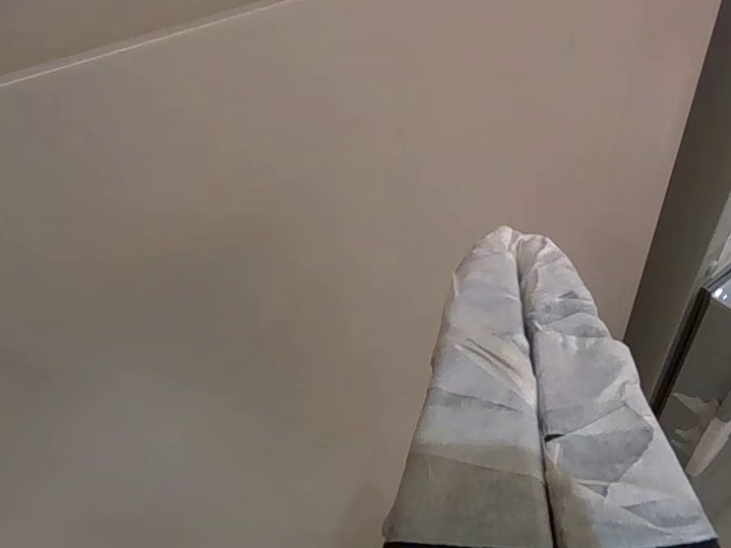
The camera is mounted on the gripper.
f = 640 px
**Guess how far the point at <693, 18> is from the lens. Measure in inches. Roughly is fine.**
About 12 in.

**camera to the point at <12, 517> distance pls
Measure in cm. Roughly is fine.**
About 24 cm.

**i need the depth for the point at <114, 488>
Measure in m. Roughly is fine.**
About 0.26 m.

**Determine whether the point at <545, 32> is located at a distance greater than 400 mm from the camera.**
No.

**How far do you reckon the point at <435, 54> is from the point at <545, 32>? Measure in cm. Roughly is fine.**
About 6 cm.

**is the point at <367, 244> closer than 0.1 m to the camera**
No.

